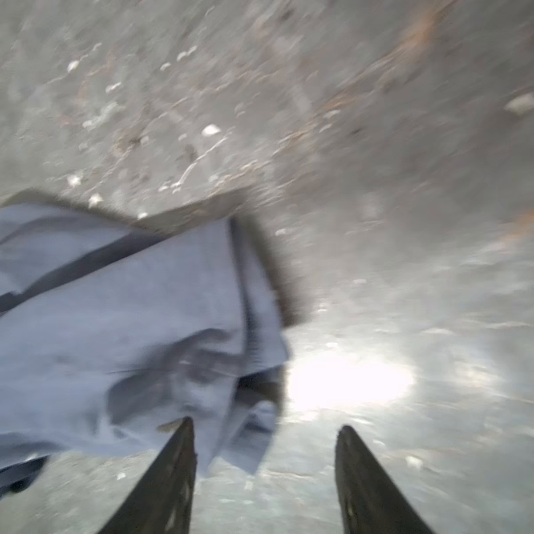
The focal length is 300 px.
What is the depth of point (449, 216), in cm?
15.3
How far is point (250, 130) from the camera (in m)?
0.18
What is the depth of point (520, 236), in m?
0.14
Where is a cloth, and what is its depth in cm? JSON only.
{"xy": [84, 329], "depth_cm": 21.1}
